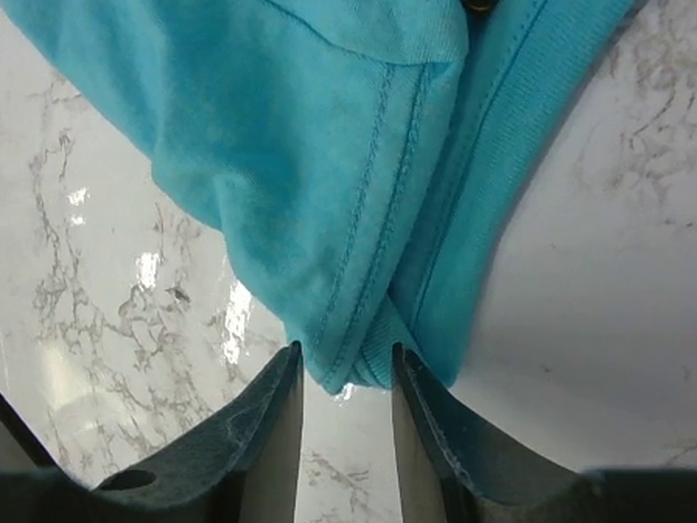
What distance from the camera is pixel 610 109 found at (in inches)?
4.33

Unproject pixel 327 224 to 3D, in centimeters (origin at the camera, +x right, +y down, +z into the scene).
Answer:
(-0.5, -0.8, 13.9)

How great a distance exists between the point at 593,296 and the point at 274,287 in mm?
73

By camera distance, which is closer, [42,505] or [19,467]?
[42,505]

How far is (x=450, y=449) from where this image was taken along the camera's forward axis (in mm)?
86

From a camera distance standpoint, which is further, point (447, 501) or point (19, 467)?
point (19, 467)

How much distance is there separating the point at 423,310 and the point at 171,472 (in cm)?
8.2

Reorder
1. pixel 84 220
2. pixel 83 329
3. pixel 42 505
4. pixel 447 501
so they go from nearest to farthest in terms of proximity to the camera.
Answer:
pixel 42 505 < pixel 447 501 < pixel 84 220 < pixel 83 329

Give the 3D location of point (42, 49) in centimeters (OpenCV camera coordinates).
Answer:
(-9.2, -6.4, 18.5)

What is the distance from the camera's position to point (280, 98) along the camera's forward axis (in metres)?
0.140

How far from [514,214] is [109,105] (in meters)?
0.117

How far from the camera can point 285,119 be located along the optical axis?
141mm

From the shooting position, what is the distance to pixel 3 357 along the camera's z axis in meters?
0.394

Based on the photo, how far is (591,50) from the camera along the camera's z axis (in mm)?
105

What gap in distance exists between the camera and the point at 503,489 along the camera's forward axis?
0.068m

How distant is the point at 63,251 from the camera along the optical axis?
27.9 cm

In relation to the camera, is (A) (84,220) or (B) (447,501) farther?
(A) (84,220)

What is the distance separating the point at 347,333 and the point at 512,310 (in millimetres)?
39

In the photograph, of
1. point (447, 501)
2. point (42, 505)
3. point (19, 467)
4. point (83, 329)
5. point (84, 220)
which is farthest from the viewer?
point (19, 467)

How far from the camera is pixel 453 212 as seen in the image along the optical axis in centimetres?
13.3

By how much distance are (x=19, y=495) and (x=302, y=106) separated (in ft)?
0.378

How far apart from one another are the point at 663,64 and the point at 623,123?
0.46 inches

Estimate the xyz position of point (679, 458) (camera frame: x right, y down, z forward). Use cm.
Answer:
(6.8, 4.1, 12.3)
